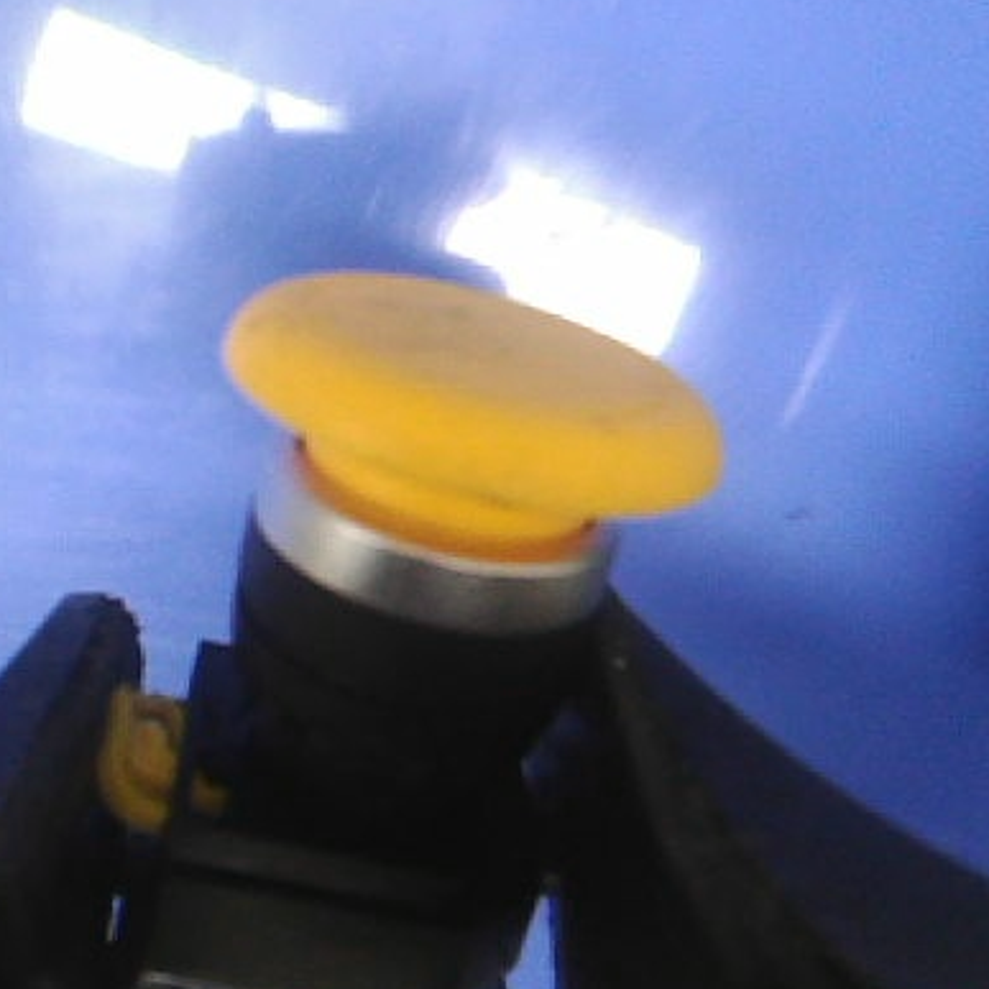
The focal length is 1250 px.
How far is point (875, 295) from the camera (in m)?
0.165
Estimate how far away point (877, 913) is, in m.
0.070
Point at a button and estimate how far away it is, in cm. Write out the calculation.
Position in the image: (468, 405)
Opposite edges: (229, 367), (717, 480)
Size in pixels = sqrt((717 - 229)**2 + (480 - 367)**2) = 501 px
Real size ~ 4.4 cm
Depth = focal length * real size / size in pixels = 1250 * 4.4 / 501 = 11.0 cm
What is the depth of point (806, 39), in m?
0.160
